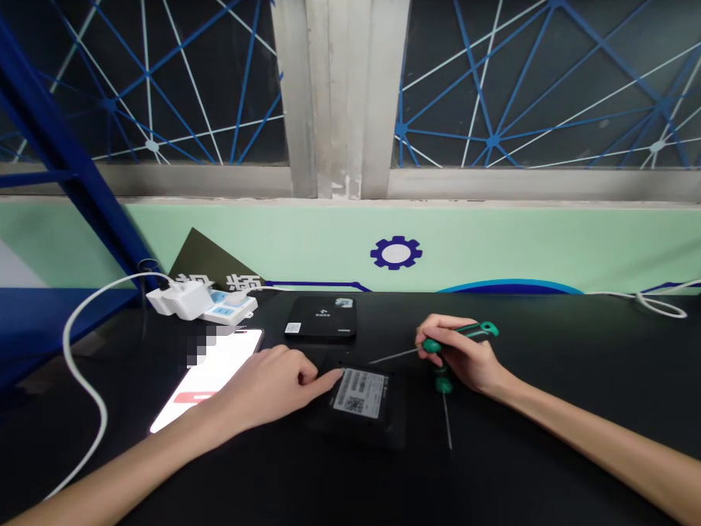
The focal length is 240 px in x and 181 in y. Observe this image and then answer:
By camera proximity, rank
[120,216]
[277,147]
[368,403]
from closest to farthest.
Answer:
1. [368,403]
2. [120,216]
3. [277,147]

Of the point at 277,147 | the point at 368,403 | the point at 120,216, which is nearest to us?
the point at 368,403

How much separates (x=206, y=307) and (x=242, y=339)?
10.4cm

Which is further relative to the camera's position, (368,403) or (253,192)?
(253,192)

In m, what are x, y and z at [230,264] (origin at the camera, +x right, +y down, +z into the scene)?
(-0.237, 0.003, 0.479)

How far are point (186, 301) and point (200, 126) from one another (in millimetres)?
395

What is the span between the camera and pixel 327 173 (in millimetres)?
416

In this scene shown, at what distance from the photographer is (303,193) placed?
49.6cm

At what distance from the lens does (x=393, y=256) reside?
1.498ft

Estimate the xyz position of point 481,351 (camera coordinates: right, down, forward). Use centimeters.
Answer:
(12.8, 11.4, 24.4)

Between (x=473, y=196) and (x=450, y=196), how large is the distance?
54 mm

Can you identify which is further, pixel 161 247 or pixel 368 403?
pixel 161 247

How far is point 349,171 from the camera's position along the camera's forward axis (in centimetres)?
41.1

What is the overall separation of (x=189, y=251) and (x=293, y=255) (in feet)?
0.64

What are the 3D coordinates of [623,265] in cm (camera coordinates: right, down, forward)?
(55.7, 0.6, 50.2)

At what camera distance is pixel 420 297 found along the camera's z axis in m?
0.52

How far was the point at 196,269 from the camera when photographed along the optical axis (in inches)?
19.23

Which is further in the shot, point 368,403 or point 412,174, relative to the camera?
point 412,174

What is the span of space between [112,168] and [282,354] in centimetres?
55.0

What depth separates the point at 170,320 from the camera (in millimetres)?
422

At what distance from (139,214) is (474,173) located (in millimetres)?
610

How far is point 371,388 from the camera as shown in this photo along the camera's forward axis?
0.29 meters

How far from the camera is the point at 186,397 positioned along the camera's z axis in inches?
11.45
